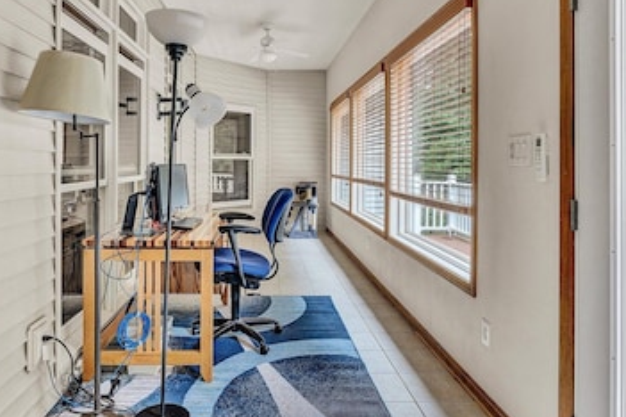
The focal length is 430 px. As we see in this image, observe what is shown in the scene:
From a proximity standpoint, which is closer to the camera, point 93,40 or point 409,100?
point 93,40

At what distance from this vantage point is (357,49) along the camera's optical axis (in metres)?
5.09

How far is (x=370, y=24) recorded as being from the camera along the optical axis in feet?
14.6

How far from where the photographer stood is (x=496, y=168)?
6.91ft

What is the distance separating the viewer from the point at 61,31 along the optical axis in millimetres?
2109

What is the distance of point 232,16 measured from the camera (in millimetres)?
4576

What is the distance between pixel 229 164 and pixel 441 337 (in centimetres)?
492

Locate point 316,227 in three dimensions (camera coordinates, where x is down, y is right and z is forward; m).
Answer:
(0.25, 0.03, 7.54)

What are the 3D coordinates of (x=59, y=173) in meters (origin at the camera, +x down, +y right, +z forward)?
(-0.19, -1.31, 2.12)

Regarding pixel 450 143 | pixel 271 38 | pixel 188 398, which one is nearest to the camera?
pixel 188 398

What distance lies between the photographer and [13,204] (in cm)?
175

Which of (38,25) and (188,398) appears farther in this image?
(188,398)

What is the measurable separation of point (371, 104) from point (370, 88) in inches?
7.2

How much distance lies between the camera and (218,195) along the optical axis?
6892 mm

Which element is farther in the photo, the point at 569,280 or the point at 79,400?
the point at 79,400

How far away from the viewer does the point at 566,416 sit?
1.70m

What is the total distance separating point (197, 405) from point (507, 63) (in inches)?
87.6

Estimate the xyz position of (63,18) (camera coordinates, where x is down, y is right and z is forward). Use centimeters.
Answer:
(-103, -135, 211)

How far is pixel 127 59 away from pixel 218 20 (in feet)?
5.60

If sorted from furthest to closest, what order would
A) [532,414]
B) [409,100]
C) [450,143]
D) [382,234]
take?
[382,234], [409,100], [450,143], [532,414]

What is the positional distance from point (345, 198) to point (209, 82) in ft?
8.79

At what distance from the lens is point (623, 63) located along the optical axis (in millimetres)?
1372

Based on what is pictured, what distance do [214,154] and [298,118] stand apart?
1.63 metres
